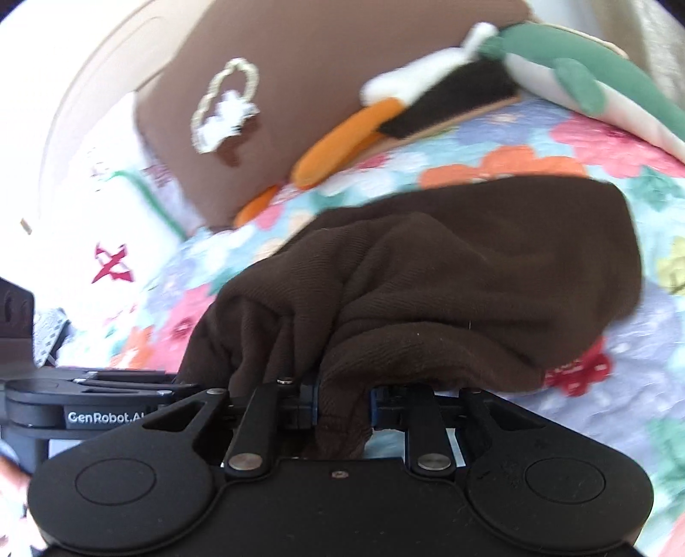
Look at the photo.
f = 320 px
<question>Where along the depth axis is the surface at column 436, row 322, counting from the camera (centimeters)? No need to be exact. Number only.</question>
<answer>11</answer>
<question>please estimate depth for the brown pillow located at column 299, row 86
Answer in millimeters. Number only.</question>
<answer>354</answer>
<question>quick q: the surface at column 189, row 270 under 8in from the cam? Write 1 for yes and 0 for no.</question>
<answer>0</answer>
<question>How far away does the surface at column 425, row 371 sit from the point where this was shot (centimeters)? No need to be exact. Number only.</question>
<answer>9</answer>
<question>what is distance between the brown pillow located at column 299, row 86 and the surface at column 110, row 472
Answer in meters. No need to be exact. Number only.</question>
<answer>0.44</answer>
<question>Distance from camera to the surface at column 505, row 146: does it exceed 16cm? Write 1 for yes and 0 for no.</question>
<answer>1</answer>
